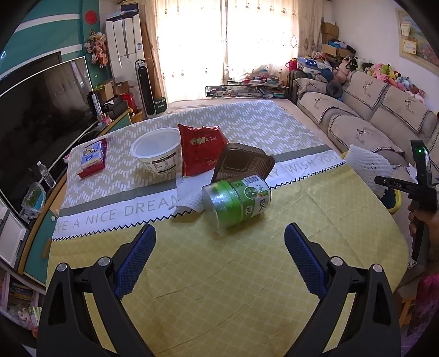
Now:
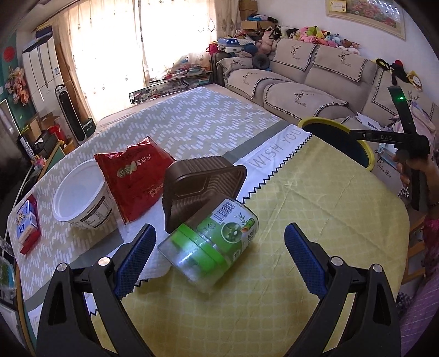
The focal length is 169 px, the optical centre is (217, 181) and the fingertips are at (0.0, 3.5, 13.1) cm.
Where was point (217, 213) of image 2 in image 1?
[246, 179]
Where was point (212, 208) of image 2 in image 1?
[244, 176]
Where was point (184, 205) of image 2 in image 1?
[228, 175]
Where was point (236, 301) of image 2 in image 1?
[236, 249]
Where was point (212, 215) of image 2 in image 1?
[243, 179]
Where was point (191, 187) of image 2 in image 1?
[237, 164]
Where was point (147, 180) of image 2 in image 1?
[209, 152]
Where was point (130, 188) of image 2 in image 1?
[196, 153]
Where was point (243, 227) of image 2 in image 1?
[259, 193]
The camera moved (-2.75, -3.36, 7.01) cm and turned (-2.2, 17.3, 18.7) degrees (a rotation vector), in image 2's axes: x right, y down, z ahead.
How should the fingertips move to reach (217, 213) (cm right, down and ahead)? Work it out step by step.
Same point in image 1: (246, 179)
Lens distortion: small
With the camera's turn undone = (246, 179) rotated by (2.2, -17.3, -18.7) degrees = (192, 172)
Shift in y = 172 - 213 = -41 px
Pixels from centre = 172 - 181 = -9 px
Depth = (focal length * move down - pixels from centre * move ahead) / shift = (169 * (-3.36) - (-9) * 7.01) / (-41) = (-567.84 - (-63.09)) / (-41) = -504.75 / (-41) = 12.3 cm
Right of the camera = (x - centre x) * depth / focal length = (217 - 217) * 12.3 / 169 = 0.0 cm
Down from the camera = (y - centre y) * depth / focal length = (213 - 181) * 12.3 / 169 = 2.3 cm
Offset = (right, down, depth) - fingertips = (0.0, 2.3, 12.3) - (0.0, 3.5, 13.1) = (0.0, -1.2, -0.8) cm
Would the fingertips close on that exact spot? maybe
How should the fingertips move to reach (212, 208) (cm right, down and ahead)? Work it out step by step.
Same point in image 1: (244, 176)
Lens distortion: small
With the camera's turn undone = (244, 176) rotated by (2.2, -17.3, -18.7) degrees = (189, 169)
Shift in y = 169 - 208 = -39 px
Pixels from centre = 169 - 181 = -12 px
Depth = (focal length * move down - pixels from centre * move ahead) / shift = (169 * (-3.36) - (-12) * 7.01) / (-39) = (-567.84 - (-84.12)) / (-39) = -483.72 / (-39) = 12.4 cm
Right of the camera = (x - centre x) * depth / focal length = (212 - 217) * 12.4 / 169 = -0.4 cm
Down from the camera = (y - centre y) * depth / focal length = (208 - 181) * 12.4 / 169 = 2.0 cm
Offset = (right, down, depth) - fingertips = (-0.4, 2.0, 12.4) - (0.0, 3.5, 13.1) = (-0.4, -1.5, -0.7) cm
Would the fingertips close on that exact spot? maybe
